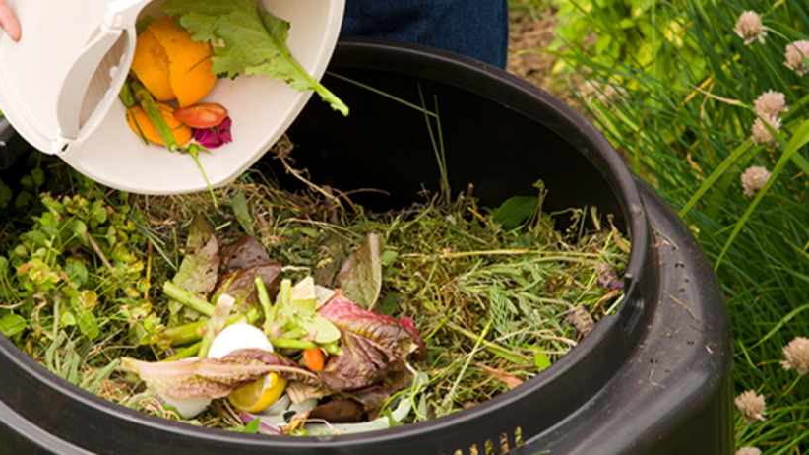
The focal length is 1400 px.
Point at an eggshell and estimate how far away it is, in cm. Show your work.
Location: (238, 341)
Endpoints: (210, 346), (268, 338)
Size in the image = √((268 − 210)² + (346 − 338)²) = 59 px
True size ≈ 4.4 cm
Depth = focal length × true size ÷ size in the image = 1400 × 4.4 ÷ 59 = 104.4 cm
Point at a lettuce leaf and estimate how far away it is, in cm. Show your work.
Location: (214, 372)
Endpoints: (125, 368), (312, 372)
Size in the image = √((312 − 125)² + (372 − 368)²) = 187 px
True size ≈ 13.4 cm
Depth = focal length × true size ÷ size in the image = 1400 × 13.4 ÷ 187 = 100.3 cm
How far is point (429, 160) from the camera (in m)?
1.277
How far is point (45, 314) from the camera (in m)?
1.107
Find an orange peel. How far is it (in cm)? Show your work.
Location: (172, 63)
Endpoints: (144, 30), (203, 97)
Size in the image = √((203 − 144)² + (97 − 30)²) = 89 px
True size ≈ 6.9 cm
Depth = focal length × true size ÷ size in the image = 1400 × 6.9 ÷ 89 = 108.5 cm
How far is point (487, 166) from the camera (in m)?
1.232
